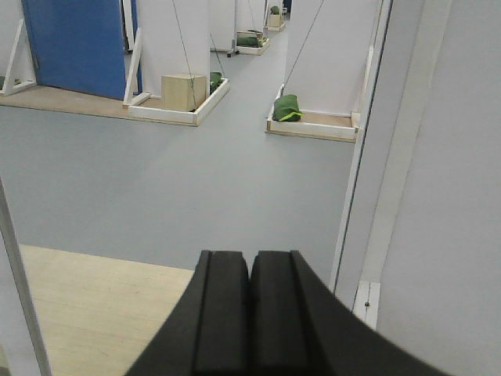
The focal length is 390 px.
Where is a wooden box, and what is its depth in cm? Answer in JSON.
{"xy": [184, 92], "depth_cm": 288.3}
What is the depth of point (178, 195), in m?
1.932
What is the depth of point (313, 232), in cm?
172.6
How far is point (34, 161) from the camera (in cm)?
220.9
